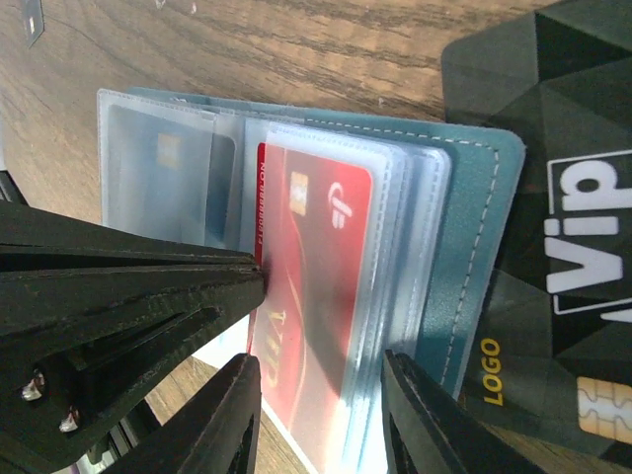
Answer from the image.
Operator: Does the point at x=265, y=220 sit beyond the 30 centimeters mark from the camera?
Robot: No.
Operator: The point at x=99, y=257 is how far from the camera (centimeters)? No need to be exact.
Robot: 10 centimeters.
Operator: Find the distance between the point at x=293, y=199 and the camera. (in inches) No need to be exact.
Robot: 4 inches.
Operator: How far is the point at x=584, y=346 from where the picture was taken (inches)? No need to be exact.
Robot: 3 inches.
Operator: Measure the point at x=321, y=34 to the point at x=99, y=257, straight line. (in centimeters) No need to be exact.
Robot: 9 centimeters.
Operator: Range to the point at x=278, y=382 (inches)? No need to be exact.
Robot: 5 inches.
